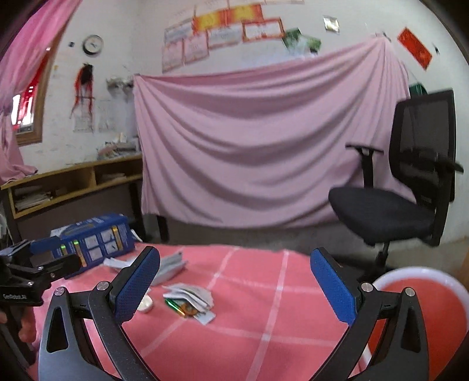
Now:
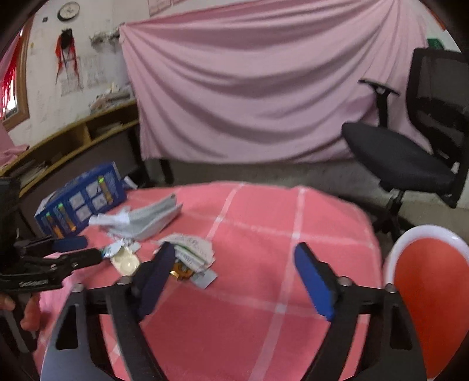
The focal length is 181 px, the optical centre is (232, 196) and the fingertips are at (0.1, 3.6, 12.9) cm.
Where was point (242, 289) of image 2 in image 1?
[236, 325]
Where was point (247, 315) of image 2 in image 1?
[240, 342]
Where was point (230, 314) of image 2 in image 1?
[225, 342]
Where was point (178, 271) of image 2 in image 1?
[184, 310]
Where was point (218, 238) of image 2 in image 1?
[216, 289]
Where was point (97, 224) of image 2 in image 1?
[108, 265]
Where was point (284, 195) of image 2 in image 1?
[272, 257]
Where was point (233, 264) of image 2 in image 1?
[228, 308]
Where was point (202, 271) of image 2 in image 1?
[204, 311]
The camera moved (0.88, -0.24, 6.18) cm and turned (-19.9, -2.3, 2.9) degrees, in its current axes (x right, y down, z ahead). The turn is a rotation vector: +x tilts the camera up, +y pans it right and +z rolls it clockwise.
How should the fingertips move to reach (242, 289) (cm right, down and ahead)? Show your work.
In image 1: (236, 325)
Lens distortion: too large to triangulate
Estimated depth ≈ 14.9 cm
Right of the camera ≈ 0.9 cm
Down from the camera ≈ 8.5 cm
From the fingertips = (right, down, depth) - fingertips = (0.9, 8.5, 14.9) - (0.1, 3.6, 12.9) = (0.8, 4.9, 2.0) cm
Would the fingertips close on that exact spot? no
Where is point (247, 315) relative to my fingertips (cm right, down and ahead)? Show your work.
In image 1: (240, 342)
Lens distortion: too large to triangulate
Estimated depth ≈ 12.4 cm
Right of the camera ≈ 1.2 cm
Down from the camera ≈ 9.8 cm
From the fingertips = (right, down, depth) - fingertips = (1.2, 9.8, 12.4) - (0.1, 3.6, 12.9) = (1.1, 6.2, -0.5) cm
Would the fingertips close on that exact spot? no
